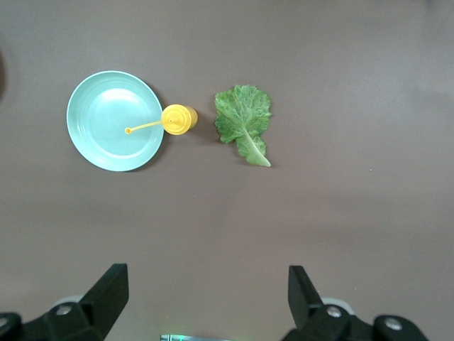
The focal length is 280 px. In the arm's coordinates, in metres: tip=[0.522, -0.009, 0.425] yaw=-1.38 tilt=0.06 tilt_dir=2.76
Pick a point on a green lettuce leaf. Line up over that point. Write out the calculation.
Green lettuce leaf: at (242, 121)
Going straight down, the gripper lands at: (228, 166)
Offset right in the picture ≈ 0.031 m
Offset up in the picture ≈ 0.094 m
Picture right, in the arm's axes = (cos(yaw), sin(yaw)) = (cos(-1.38), sin(-1.38)) = (0.190, -0.982)
Picture up, in the arm's axes = (-sin(yaw), cos(yaw)) = (0.982, 0.190)
Move = offset right × picture right + offset up × picture up = 0.031 × (0.190, -0.982) + 0.094 × (0.982, 0.190) = (0.098, -0.013) m
New position = tip + move = (0.522, -0.009) + (0.098, -0.013) = (0.620, -0.022) m
Distance to move = √(0.098² + (-0.013)²) = 0.099 m
Lined up to begin with (within 0.02 m)? 0.099 ≥ 0.02, so no
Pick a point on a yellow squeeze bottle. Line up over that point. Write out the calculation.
Yellow squeeze bottle: at (178, 118)
Going straight down, the gripper lands at: (228, 166)
Offset right in the picture ≈ -0.071 m
Offset up in the picture ≈ 0.098 m
Picture right, in the arm's axes = (cos(yaw), sin(yaw)) = (cos(-1.38), sin(-1.38)) = (0.190, -0.982)
Picture up, in the arm's axes = (-sin(yaw), cos(yaw)) = (0.982, 0.190)
Move = offset right × picture right + offset up × picture up = -0.071 × (0.190, -0.982) + 0.098 × (0.982, 0.190) = (0.083, 0.088) m
New position = tip + move = (0.522, -0.009) + (0.083, 0.088) = (0.605, 0.079) m
Distance to move = √(0.083² + 0.088²) = 0.121 m
Lined up to begin with (within 0.02 m)? 0.121 ≥ 0.02, so no
